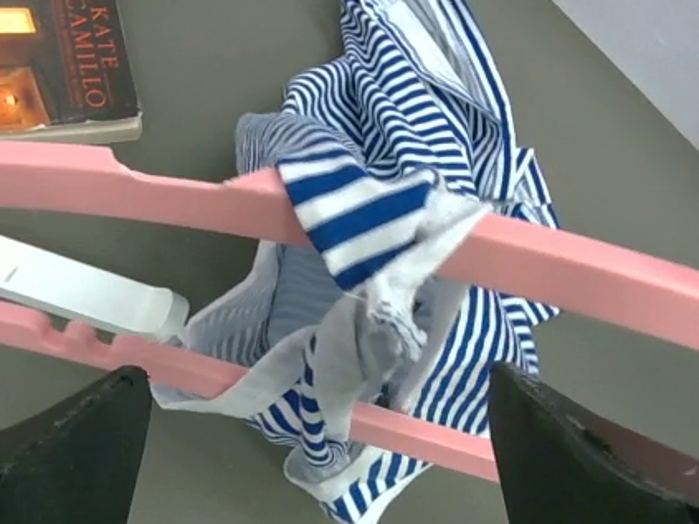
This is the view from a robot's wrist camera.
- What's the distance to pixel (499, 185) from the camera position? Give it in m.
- 0.455 metres
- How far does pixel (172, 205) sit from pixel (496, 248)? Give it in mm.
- 62 millimetres
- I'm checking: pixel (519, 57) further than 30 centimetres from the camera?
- Yes
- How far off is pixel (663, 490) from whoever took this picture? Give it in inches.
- 3.1 inches
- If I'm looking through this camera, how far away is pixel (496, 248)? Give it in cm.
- 12.0 centimetres
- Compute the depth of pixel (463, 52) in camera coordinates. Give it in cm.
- 48.6 centimetres
